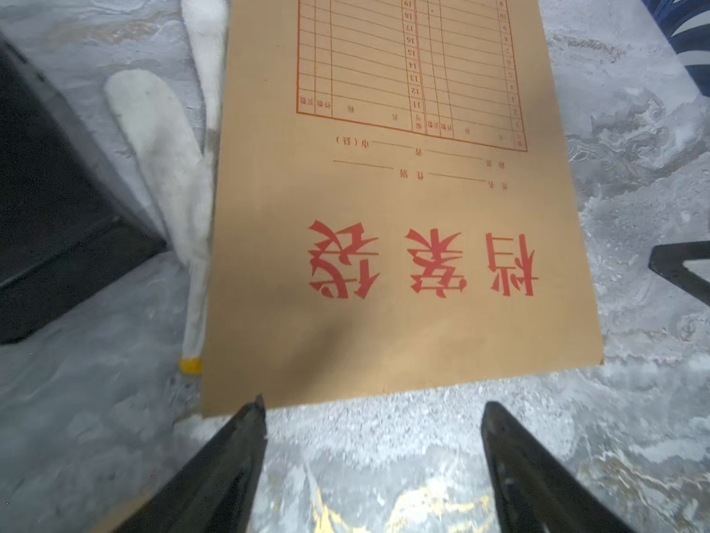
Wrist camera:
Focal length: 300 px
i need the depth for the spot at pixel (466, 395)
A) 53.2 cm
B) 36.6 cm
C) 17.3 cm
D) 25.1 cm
C

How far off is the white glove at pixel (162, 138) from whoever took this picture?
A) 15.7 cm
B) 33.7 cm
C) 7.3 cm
A

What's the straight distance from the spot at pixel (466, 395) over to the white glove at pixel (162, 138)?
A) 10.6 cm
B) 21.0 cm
B

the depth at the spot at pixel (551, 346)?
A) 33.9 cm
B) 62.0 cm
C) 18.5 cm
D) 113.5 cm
C

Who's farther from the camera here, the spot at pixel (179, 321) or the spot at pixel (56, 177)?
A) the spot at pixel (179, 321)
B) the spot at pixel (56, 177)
A

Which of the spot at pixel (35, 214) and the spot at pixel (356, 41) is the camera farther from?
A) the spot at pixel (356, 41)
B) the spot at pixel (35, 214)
A

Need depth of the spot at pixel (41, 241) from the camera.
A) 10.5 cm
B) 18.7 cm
A

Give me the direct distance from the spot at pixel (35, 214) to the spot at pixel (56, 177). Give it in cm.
1.3 cm

